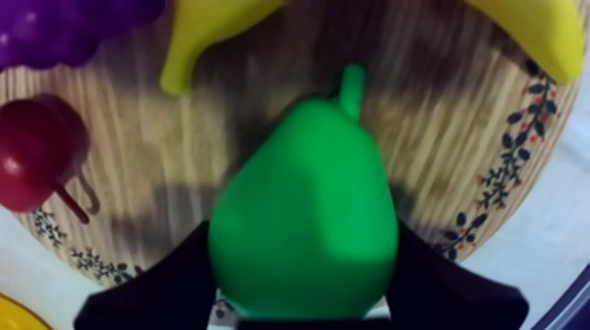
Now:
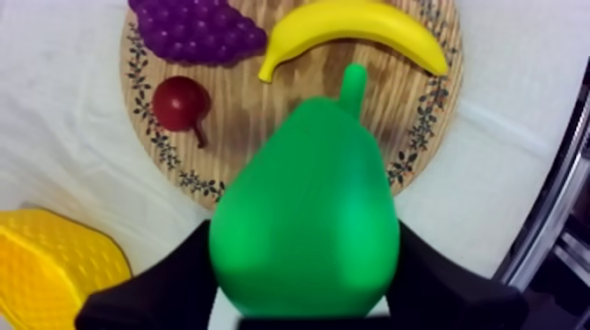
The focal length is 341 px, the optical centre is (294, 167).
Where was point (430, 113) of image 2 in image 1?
[522, 145]
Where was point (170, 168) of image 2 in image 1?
[56, 243]
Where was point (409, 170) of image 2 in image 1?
[469, 241]
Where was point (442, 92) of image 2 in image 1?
[547, 107]
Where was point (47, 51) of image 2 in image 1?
out of view
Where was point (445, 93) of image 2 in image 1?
[552, 108]
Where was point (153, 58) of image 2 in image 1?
out of view
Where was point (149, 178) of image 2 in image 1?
[38, 248]
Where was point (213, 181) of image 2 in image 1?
[124, 264]
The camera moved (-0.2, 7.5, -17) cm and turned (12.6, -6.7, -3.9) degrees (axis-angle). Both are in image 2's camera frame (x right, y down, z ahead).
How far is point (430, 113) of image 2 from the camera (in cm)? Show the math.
Same point in image 1: (522, 145)
Lens distortion: too large to triangulate
Depth ~ 28.9 cm
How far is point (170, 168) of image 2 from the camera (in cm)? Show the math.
Same point in image 1: (56, 243)
Lens distortion: too large to triangulate
Depth ~ 34.2 cm
